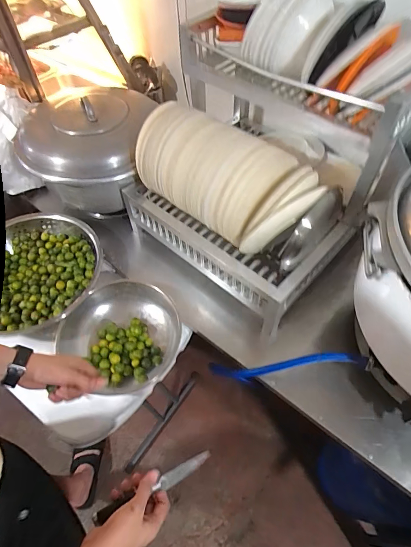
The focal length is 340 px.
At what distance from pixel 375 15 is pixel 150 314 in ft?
2.597

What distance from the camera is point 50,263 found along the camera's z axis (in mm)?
961

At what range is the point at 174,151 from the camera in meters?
0.742

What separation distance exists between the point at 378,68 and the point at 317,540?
138.2 centimetres

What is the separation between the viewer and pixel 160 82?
4.194 feet

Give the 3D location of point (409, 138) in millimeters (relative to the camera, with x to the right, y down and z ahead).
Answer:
(420, -278, 693)

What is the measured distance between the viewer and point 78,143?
88.4cm

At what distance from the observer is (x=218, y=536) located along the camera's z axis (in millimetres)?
1150

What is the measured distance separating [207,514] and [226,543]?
104 mm

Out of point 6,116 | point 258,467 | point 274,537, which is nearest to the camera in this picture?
point 6,116

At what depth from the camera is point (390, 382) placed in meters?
0.648

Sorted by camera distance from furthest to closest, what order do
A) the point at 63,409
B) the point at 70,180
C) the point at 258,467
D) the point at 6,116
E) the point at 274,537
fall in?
1. the point at 258,467
2. the point at 274,537
3. the point at 6,116
4. the point at 70,180
5. the point at 63,409

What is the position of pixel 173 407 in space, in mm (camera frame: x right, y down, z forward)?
(-134, 561, 1408)

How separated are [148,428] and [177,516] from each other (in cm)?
31.6

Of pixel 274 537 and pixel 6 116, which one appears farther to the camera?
pixel 274 537

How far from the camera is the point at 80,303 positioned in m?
0.846

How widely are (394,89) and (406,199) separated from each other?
18.8 cm

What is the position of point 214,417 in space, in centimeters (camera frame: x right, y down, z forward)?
(3.7, 58.5, 136.7)

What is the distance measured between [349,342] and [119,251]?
27.24 inches

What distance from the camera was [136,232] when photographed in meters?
1.079

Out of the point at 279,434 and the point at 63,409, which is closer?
the point at 63,409

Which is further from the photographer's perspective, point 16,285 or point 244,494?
point 244,494

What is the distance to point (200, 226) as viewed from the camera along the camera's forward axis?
0.816 metres
